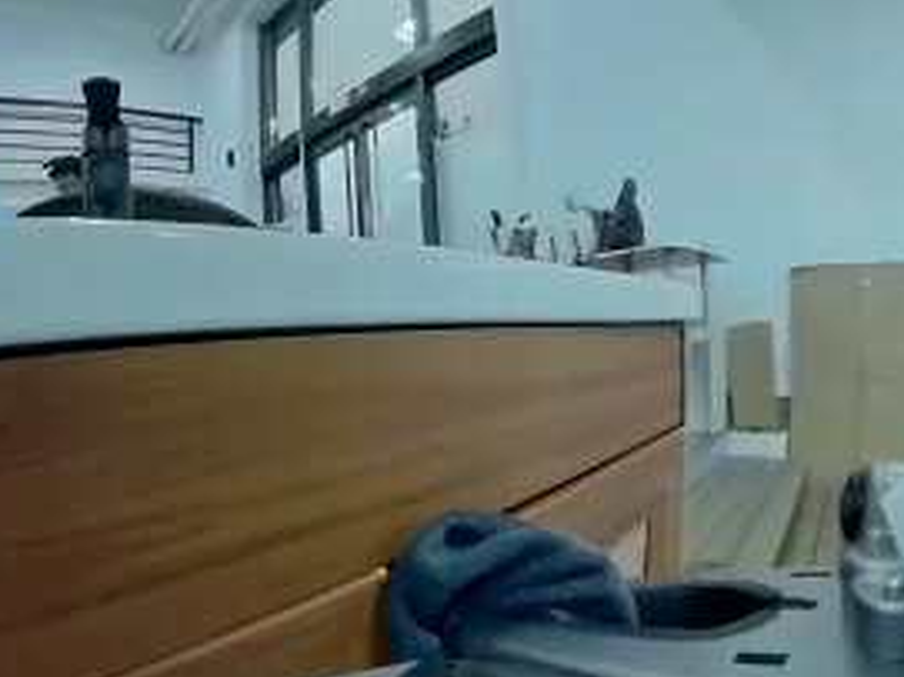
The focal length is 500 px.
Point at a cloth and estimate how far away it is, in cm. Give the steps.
Location: (478, 568)
Edges: (389, 595), (606, 558)
Size in pixels = √((606 − 389)² + (595 − 558)²) = 220 px
Actual size ≈ 6.5 cm
Distance from the camera = focal length × actual size ÷ size in pixels = 500 × 6.5 ÷ 220 = 14.8 cm
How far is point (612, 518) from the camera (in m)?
0.267
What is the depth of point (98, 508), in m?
0.092
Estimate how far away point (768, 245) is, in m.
1.898
